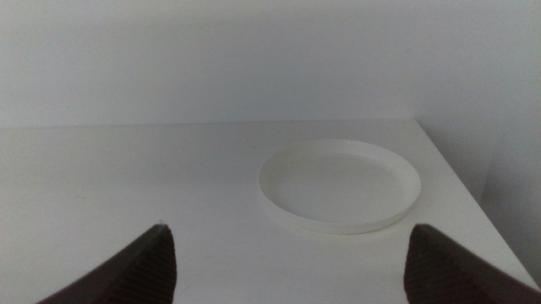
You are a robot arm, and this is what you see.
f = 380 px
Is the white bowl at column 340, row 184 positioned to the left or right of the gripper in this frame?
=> right
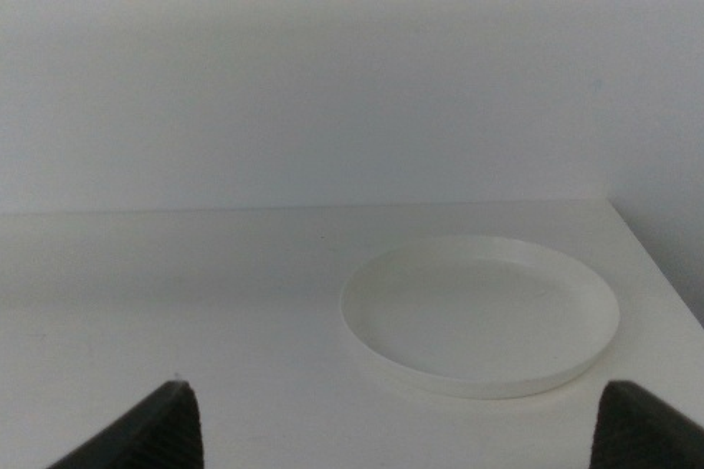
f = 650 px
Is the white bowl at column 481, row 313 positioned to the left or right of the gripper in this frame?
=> right
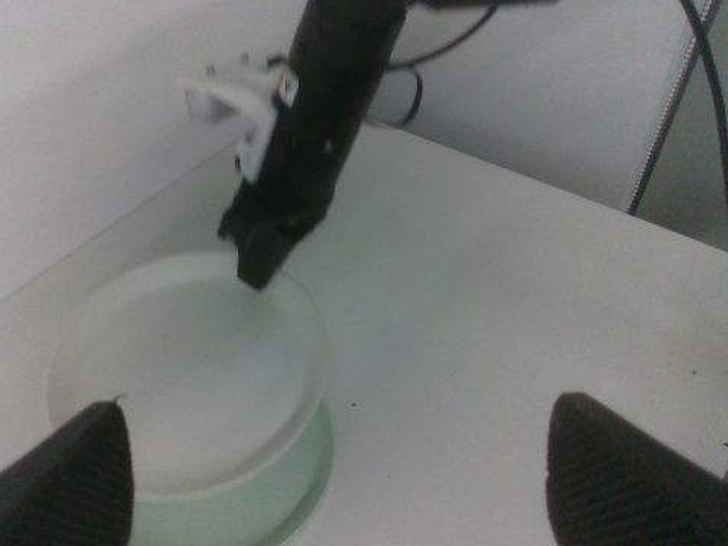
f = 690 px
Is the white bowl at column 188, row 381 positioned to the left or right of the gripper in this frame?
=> left
